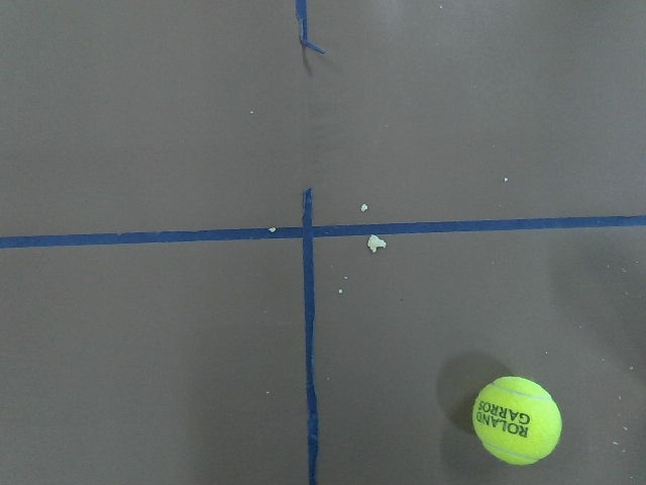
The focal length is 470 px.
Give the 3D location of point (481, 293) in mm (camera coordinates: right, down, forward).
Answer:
(146, 45, 432)

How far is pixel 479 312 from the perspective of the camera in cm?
43.1

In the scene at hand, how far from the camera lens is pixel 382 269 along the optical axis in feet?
1.41

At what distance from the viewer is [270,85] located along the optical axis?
43.3 cm

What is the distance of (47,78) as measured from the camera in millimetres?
423

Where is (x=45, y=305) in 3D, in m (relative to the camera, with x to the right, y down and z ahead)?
(-0.245, 0.054, 0.413)

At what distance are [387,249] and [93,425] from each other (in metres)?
0.30

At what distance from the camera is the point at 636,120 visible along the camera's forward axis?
44.9 centimetres

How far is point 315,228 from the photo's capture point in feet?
1.40

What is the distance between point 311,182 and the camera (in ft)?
1.41

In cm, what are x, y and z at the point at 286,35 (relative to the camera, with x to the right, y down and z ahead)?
(-3.4, -19.4, 43.6)

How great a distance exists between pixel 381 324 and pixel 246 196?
16.9 centimetres

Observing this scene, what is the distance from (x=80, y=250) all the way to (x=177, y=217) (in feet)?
0.29

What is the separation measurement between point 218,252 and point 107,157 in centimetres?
13.2

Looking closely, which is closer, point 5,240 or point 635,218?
point 5,240

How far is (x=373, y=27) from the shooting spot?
0.44 meters

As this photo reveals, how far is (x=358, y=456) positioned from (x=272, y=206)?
23.6 centimetres

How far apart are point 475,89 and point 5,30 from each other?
0.44 metres

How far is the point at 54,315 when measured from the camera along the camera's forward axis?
41.2cm
